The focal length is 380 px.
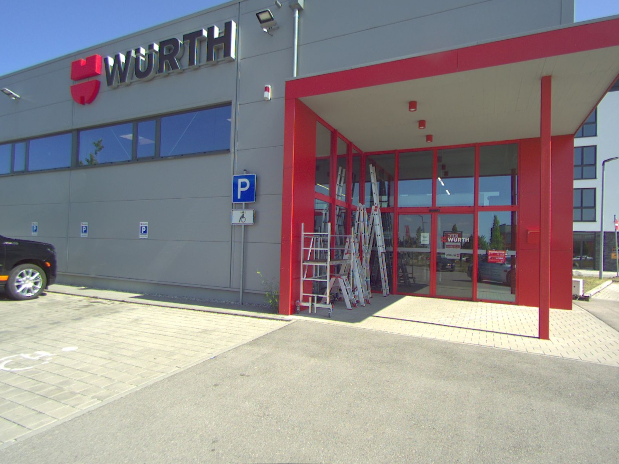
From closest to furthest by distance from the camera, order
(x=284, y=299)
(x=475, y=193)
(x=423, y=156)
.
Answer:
1. (x=284, y=299)
2. (x=475, y=193)
3. (x=423, y=156)

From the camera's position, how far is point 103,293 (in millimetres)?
8925

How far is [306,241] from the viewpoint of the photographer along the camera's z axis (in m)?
8.07

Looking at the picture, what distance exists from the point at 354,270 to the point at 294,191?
95.7 inches

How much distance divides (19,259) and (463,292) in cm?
1124

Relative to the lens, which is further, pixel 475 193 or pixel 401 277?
pixel 401 277

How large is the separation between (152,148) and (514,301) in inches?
390

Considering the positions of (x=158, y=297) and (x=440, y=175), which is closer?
(x=158, y=297)

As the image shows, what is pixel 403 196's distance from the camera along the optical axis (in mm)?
11060

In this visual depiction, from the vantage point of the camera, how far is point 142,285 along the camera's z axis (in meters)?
9.67

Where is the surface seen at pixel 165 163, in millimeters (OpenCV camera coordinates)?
(-3603, -1655, 9366)

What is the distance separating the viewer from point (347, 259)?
28.0ft

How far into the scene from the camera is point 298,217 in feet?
24.9

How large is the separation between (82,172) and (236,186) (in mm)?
5449

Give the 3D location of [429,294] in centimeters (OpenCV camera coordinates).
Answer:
(329, 164, 1066)

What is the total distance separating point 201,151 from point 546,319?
314 inches

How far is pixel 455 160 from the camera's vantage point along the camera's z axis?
12736mm

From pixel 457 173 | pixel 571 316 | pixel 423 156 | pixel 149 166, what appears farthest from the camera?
pixel 457 173

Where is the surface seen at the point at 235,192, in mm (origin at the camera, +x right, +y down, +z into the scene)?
(-1653, -844, 8410)

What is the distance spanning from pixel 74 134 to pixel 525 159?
12.5m

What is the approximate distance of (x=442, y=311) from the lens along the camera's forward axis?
798cm

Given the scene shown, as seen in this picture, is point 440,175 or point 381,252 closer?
point 381,252

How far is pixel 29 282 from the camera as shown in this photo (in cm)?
860
